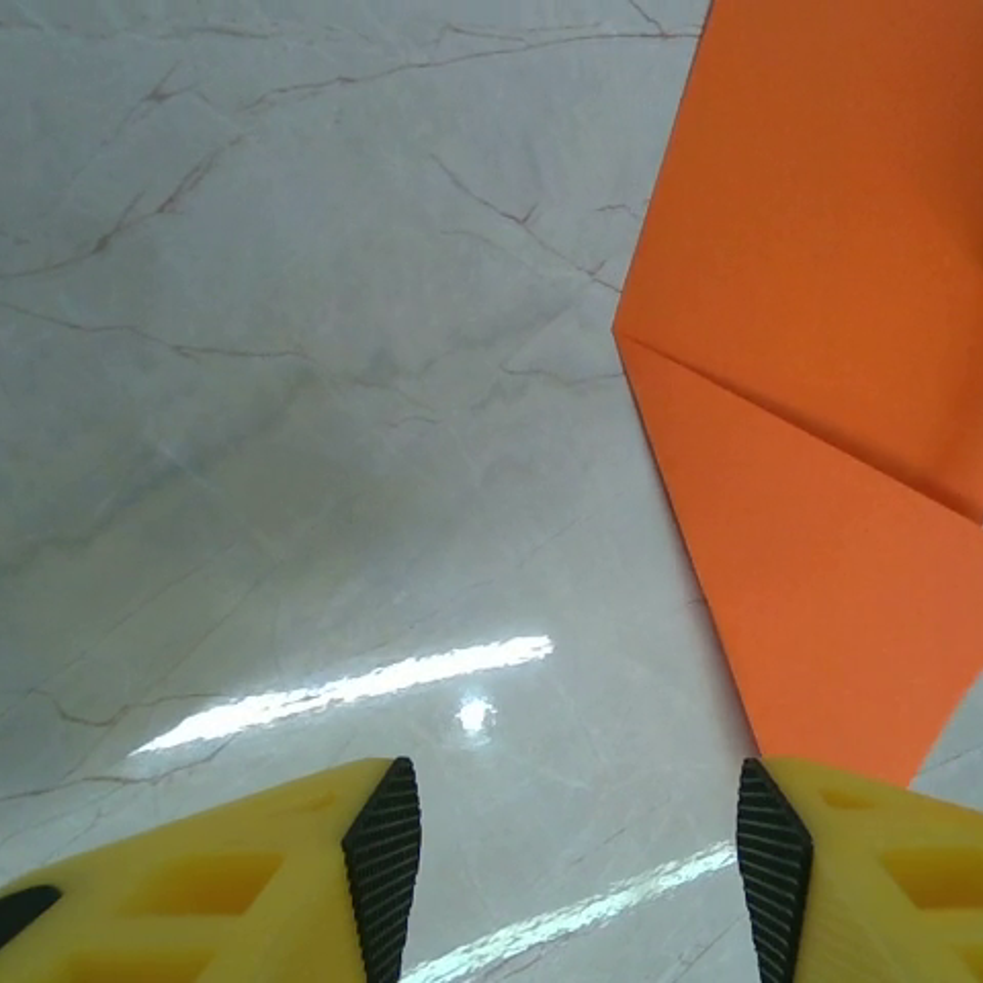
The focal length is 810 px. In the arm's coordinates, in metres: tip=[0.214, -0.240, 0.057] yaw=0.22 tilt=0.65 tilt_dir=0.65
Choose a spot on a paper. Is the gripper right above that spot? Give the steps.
Paper: pixel (848, 388)
Going straight down, the gripper lands at: (423, 676)
Gap right in the picture ≈ 0.093 m
Gap up in the picture ≈ 0.042 m
Picture right, in the arm's axes = (cos(yaw), sin(yaw)) = (cos(0.22), sin(0.22)) = (0.976, 0.218)
Picture up, in the arm's axes = (-sin(yaw), cos(yaw)) = (-0.218, 0.976)
Move = gap right × picture right + gap up × picture up = 0.093 × (0.976, 0.218) + 0.042 × (-0.218, 0.976) = (0.082, 0.061) m
Goal = tip + move = (0.214, -0.240) + (0.082, 0.061) = (0.296, -0.179) m
Distance to move = √(0.082² + 0.061²) = 0.102 m
Lined up (within 0.02 m)? 0.102 ≥ 0.02, so no
